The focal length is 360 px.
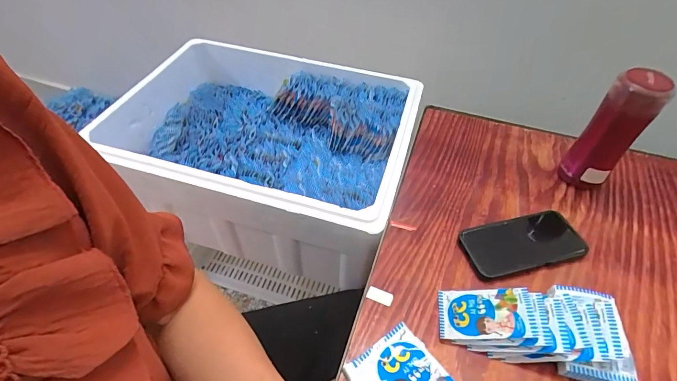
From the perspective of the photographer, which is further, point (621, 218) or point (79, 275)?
point (621, 218)

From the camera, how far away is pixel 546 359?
0.394 metres

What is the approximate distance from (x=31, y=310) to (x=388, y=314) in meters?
0.359

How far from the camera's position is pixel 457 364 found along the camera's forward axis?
0.408m

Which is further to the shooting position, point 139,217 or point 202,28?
point 202,28

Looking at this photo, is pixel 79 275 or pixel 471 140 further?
pixel 471 140

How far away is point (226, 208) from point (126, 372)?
1.314 ft

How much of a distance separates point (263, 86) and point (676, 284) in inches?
34.00

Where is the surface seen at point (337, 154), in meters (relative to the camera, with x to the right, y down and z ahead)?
(-0.003, -0.080, 0.812)

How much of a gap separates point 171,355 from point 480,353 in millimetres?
329

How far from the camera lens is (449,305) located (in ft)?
1.487

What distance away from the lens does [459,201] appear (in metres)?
0.581

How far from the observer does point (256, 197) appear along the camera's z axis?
56.4 cm

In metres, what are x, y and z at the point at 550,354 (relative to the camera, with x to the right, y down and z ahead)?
(0.229, 0.177, 0.390)

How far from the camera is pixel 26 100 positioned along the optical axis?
191mm

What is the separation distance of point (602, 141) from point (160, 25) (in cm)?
83.7

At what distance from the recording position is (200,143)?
2.624ft

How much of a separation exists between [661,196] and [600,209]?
11.6 centimetres

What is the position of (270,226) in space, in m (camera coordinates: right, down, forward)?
(-0.113, 0.060, 0.604)

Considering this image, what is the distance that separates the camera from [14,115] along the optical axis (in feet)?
0.615

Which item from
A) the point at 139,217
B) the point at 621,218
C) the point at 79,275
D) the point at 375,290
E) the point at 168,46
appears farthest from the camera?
the point at 168,46

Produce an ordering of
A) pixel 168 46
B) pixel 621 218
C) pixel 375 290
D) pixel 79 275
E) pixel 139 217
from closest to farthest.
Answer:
pixel 79 275 → pixel 139 217 → pixel 375 290 → pixel 621 218 → pixel 168 46

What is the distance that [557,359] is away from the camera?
0.389 m
